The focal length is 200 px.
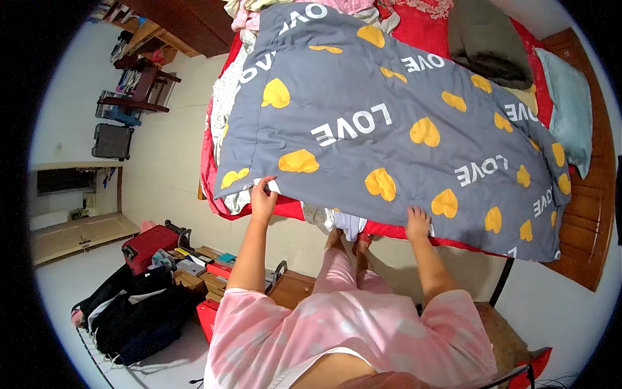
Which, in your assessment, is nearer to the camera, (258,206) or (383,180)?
(258,206)

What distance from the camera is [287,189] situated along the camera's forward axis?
0.594 meters

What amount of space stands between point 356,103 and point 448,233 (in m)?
0.648

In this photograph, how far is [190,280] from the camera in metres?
0.981

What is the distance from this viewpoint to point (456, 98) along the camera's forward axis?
2.207 feet

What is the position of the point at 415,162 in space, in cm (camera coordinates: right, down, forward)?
(34.2, -15.3, 72.9)

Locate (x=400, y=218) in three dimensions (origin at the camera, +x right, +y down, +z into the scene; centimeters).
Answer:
(26.1, 6.6, 69.5)

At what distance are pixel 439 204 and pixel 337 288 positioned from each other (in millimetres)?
526

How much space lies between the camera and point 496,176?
2.218 feet

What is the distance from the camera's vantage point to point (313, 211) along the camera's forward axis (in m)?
0.803

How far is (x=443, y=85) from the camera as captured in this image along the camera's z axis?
68.4 centimetres

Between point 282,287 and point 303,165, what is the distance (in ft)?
2.883

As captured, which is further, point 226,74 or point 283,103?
point 226,74

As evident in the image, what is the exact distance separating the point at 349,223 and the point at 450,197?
0.446 m

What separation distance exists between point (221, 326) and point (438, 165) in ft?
2.842

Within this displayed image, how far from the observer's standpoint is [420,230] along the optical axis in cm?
58.6

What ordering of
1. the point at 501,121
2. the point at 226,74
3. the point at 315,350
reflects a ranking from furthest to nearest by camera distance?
1. the point at 226,74
2. the point at 501,121
3. the point at 315,350

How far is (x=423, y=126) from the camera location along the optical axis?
70.5cm

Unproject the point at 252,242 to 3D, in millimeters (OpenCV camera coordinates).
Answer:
(-191, 104, 461)

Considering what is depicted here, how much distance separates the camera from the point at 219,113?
2.382 feet

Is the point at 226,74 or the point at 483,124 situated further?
the point at 226,74

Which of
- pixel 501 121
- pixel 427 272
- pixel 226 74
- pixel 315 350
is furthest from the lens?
pixel 226 74

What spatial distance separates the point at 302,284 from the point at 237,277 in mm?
901
